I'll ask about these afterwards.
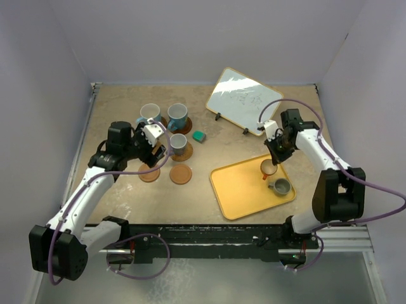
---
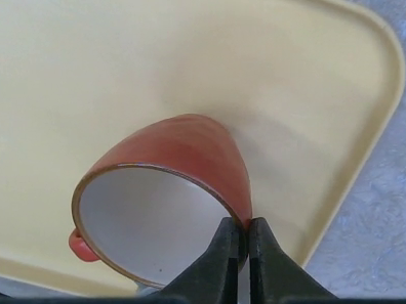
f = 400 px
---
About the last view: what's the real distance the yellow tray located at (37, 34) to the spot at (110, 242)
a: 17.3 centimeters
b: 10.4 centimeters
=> b
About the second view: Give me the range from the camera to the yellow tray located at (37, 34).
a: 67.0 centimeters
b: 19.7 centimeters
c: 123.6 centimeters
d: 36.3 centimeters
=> b
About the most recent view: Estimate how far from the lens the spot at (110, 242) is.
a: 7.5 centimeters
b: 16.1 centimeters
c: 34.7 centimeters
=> b
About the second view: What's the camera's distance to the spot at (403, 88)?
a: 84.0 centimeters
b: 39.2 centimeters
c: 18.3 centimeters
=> c
